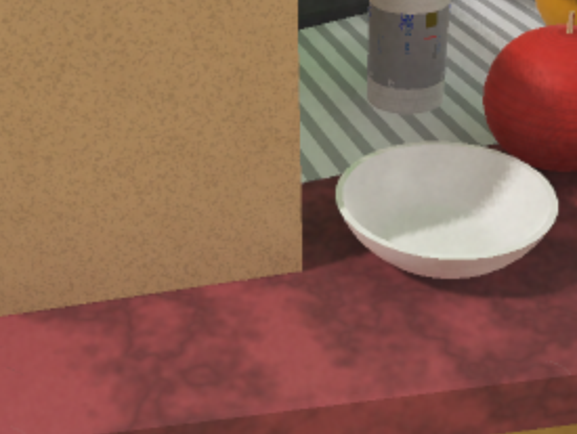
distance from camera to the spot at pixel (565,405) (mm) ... 360
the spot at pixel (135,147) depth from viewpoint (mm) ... 355
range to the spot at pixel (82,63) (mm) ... 333
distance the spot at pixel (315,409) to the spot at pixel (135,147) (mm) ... 116
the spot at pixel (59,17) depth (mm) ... 322
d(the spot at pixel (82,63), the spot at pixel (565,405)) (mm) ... 217
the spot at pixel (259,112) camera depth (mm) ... 358
